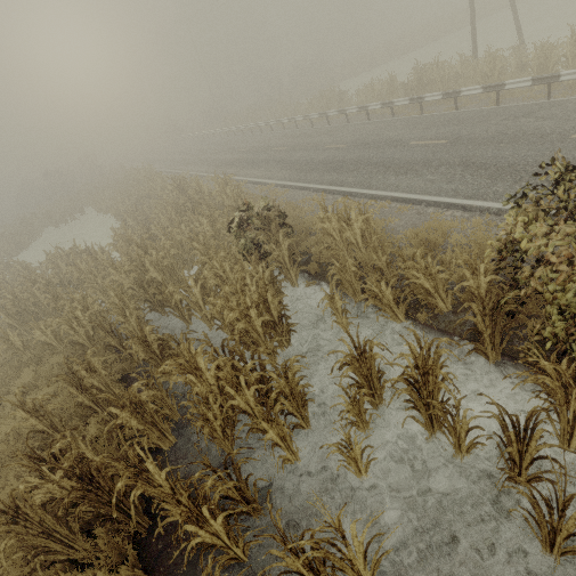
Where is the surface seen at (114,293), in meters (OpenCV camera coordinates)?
(-4.62, 0.19, 10.22)

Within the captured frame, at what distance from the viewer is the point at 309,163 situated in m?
18.0

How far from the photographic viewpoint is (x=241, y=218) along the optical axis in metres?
10.6

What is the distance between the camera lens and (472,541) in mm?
3970

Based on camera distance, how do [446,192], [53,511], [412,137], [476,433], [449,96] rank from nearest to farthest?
[476,433] → [53,511] → [446,192] → [412,137] → [449,96]

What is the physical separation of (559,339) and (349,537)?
3808 millimetres

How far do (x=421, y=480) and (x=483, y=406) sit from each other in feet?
4.98

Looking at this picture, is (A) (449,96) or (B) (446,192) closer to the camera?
(B) (446,192)

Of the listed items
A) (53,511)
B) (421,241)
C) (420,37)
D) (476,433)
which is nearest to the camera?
(476,433)

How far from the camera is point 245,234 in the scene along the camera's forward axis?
10569mm

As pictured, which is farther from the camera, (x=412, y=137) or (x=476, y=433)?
(x=412, y=137)

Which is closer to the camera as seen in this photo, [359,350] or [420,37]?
[359,350]

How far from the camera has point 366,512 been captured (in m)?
4.69

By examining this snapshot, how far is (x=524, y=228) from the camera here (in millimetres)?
5126

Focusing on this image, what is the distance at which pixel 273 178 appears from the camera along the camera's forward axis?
18.7 metres

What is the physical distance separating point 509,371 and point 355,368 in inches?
99.3

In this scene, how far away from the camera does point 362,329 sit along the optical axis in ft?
25.4
